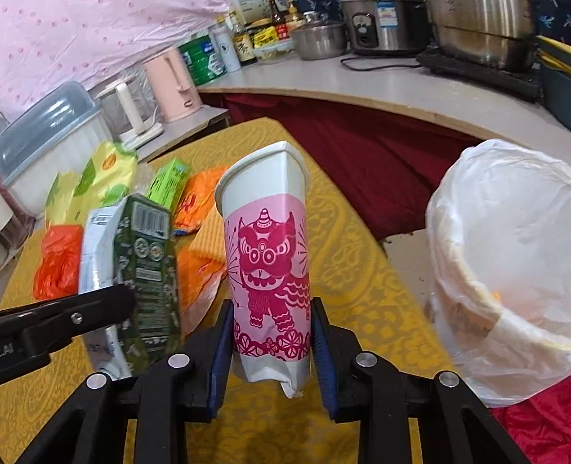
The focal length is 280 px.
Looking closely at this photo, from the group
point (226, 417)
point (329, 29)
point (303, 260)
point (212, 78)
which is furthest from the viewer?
point (212, 78)

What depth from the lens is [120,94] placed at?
0.606 meters

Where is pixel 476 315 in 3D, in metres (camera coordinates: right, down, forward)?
(0.139, 0.059, 0.160)

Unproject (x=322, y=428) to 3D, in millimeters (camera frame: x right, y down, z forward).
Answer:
(24, 121, 140)

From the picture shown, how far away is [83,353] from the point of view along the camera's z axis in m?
0.217

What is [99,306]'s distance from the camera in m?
0.104

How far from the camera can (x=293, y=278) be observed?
0.086m

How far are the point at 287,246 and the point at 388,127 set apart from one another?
52.3 cm

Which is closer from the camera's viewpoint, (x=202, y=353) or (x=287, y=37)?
(x=202, y=353)

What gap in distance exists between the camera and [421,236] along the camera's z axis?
0.523 m

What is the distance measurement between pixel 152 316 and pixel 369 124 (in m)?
0.559

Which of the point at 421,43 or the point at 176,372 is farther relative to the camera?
the point at 421,43

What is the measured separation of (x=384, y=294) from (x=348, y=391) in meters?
0.141

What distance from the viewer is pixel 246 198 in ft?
0.301

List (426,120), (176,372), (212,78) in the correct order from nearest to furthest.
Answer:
(176,372), (426,120), (212,78)

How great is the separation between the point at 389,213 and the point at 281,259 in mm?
686

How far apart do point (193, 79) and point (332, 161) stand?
61.1 cm

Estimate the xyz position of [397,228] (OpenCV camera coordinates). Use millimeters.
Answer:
(305, -10, 719)

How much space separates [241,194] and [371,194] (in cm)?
66.6

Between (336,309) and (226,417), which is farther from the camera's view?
(336,309)

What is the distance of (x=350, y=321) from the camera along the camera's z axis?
188 mm

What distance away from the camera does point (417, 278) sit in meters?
0.460

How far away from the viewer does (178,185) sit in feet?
1.002
